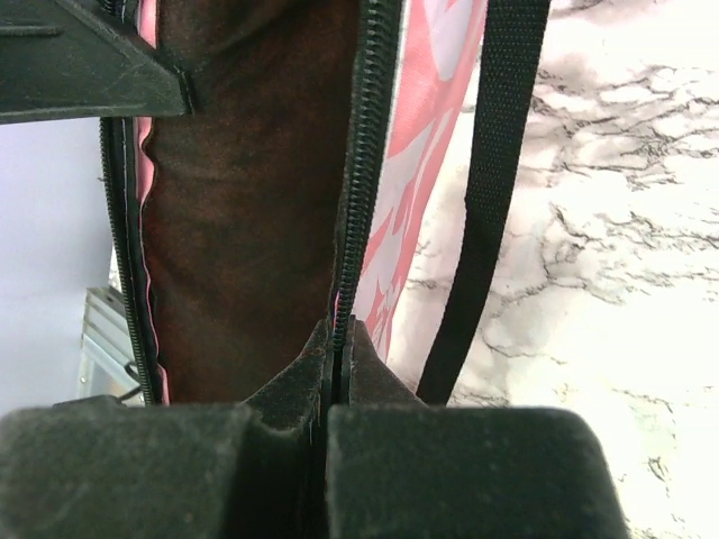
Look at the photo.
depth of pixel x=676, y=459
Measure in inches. 9.4 inches
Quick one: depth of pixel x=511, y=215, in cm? 28.6 centimetres
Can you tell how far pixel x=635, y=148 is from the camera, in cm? 24.5 centimetres
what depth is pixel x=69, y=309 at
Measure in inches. 24.5 inches
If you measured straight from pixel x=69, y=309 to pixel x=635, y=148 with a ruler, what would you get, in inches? 27.4 inches
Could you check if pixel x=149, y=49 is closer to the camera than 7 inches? Yep
